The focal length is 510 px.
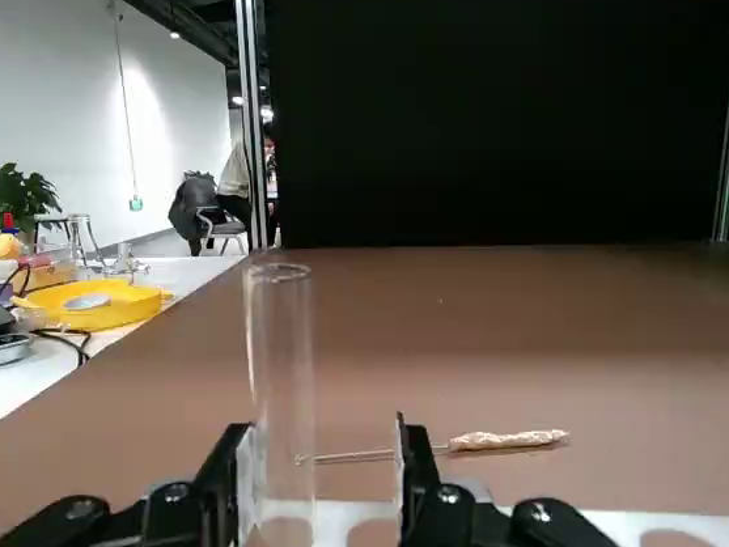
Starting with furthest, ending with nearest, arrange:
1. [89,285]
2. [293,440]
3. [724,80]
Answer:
1. [724,80]
2. [89,285]
3. [293,440]

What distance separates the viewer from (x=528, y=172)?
124.1 cm

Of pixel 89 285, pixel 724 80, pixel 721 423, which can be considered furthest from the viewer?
pixel 724 80

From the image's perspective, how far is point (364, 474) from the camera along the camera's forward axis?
34.3 cm

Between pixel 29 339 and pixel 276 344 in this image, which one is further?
pixel 29 339

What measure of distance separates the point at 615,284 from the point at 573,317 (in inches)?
8.81

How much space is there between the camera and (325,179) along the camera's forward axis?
1.280m

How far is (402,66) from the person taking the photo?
47.52 inches

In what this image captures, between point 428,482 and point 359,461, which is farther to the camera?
point 359,461

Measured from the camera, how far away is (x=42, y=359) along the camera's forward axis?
0.588 m

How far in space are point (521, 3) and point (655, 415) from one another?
1.053m

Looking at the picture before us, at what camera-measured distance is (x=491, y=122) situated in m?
1.221

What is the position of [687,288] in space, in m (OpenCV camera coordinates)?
(0.510, 0.024, 0.803)

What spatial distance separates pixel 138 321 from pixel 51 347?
11.8 centimetres

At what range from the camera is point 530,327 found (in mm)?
638

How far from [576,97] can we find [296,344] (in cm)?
125.4

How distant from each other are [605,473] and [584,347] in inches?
9.80

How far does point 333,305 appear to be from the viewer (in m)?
0.768

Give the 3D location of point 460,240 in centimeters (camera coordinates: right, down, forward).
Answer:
(24.0, -8.4, 129.0)

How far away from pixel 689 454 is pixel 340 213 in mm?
1022

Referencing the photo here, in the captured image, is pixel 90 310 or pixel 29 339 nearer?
pixel 29 339

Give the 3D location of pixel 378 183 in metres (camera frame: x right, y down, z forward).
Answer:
(0.035, -0.223, 1.272)

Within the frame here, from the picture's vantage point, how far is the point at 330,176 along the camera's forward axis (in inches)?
50.29
